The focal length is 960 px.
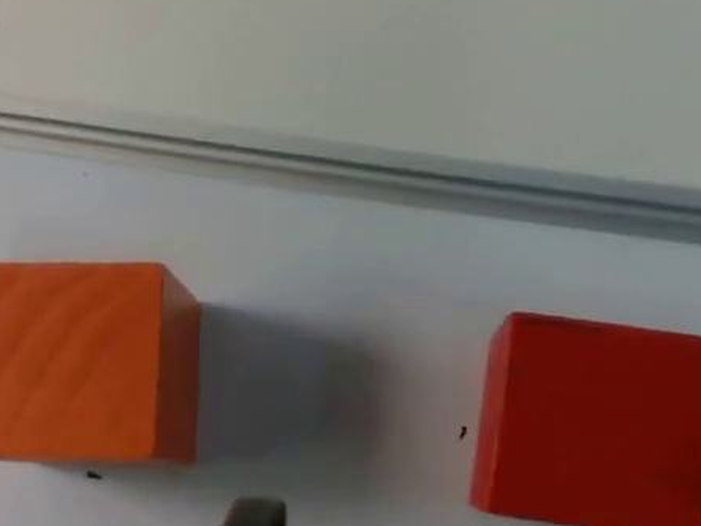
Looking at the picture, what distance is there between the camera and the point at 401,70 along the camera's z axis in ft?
1.050

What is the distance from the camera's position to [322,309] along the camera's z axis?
11.64 inches

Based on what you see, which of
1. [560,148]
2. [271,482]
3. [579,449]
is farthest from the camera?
[560,148]

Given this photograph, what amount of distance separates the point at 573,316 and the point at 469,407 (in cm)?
4.2

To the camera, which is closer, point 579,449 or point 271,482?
point 579,449

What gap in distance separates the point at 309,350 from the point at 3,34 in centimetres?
15.4

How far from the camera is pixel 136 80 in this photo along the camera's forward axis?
324mm

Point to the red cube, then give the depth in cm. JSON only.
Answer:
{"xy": [595, 428], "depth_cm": 23.2}

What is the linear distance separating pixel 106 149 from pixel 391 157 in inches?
3.64

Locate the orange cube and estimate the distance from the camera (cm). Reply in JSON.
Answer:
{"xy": [81, 363], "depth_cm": 24.1}

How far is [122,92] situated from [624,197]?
0.542 feet

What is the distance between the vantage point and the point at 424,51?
32.1cm

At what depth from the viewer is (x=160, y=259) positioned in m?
0.303

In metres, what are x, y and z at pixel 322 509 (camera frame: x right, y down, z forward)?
(-0.008, 0.072, 0.280)

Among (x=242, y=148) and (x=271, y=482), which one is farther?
(x=242, y=148)

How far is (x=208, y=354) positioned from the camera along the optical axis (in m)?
0.294

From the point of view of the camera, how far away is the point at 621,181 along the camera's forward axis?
0.996 ft

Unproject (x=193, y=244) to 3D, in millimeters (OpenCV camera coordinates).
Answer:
(-49, -6, 304)

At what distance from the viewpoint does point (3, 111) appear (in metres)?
0.321
